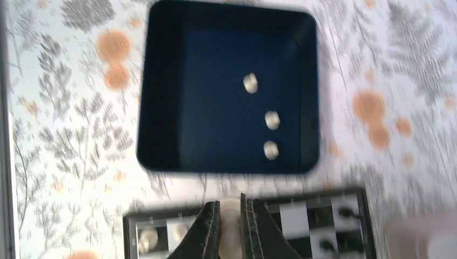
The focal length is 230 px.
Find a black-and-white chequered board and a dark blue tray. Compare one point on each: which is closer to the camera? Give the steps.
Black-and-white chequered board: at (310, 221), depth ≈ 26.7 cm
Dark blue tray: at (214, 42), depth ≈ 29.8 cm
Compare the depths: 26.7 < 29.8
Closer: black-and-white chequered board
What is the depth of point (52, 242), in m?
0.25
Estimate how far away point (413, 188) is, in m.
0.30
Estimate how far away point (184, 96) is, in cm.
28.6
